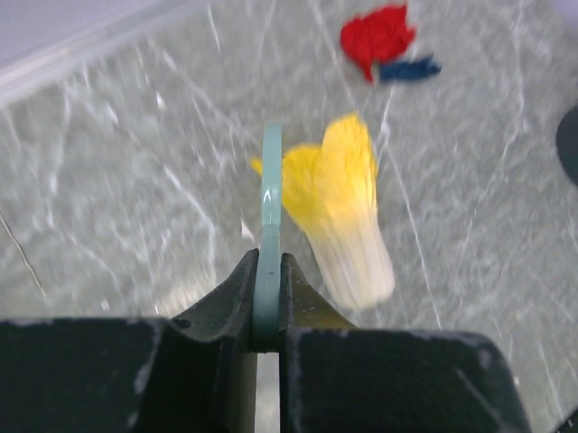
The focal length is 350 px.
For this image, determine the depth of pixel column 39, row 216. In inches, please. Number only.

15.7

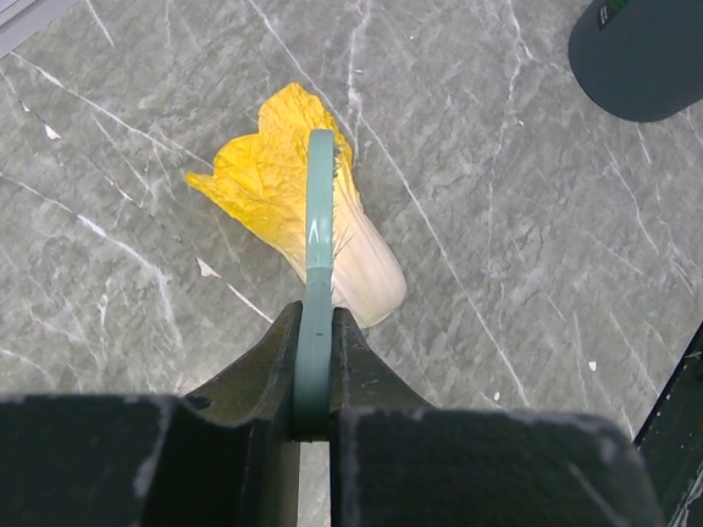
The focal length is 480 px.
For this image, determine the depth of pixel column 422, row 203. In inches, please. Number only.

19.0

